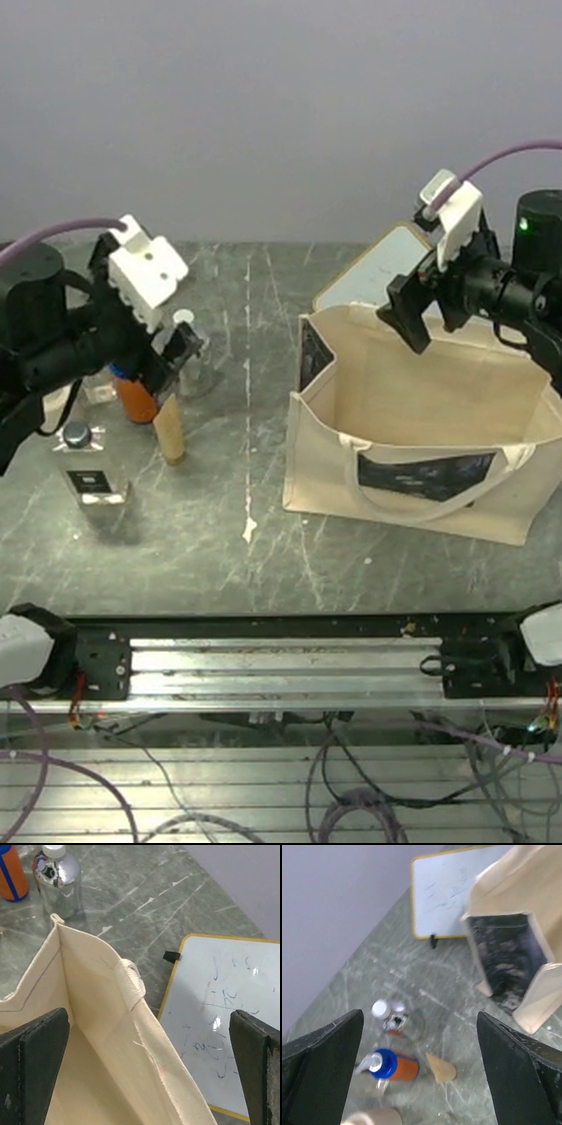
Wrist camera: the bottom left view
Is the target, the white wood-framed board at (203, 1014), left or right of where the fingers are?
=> right
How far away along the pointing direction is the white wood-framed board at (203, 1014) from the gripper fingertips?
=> 6.8 in
